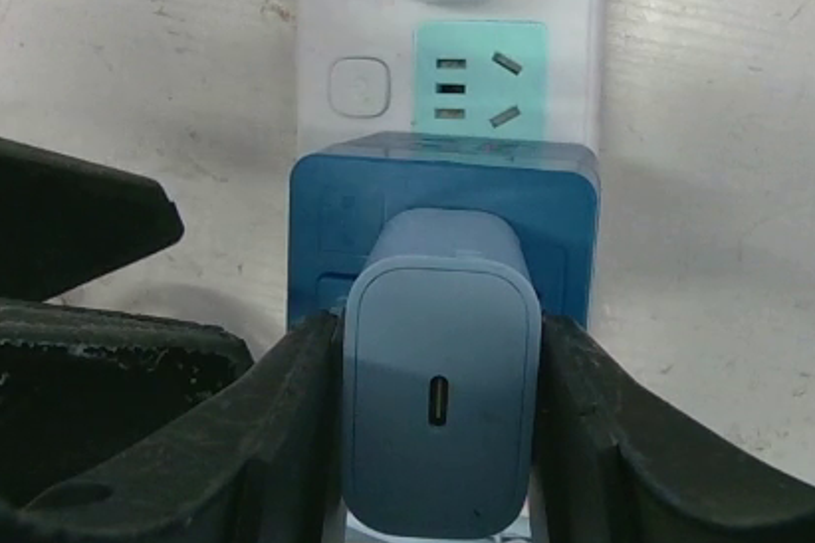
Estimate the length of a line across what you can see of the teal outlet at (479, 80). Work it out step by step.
Real size ≈ 3.4 cm
Edges: (413, 80), (548, 80)
Size in pixels = 548 - 413 = 135 px
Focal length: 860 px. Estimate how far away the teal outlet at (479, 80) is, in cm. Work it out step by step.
Depth = focal length * real size / size in pixels = 860 * 3.4 / 135 = 21.7 cm
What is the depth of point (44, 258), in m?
0.170
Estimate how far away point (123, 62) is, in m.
0.268
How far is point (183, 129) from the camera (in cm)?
26.7
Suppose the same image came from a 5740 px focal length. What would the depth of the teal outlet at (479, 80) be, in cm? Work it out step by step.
Depth = focal length * real size / size in pixels = 5740 * 3.4 / 135 = 144.6 cm
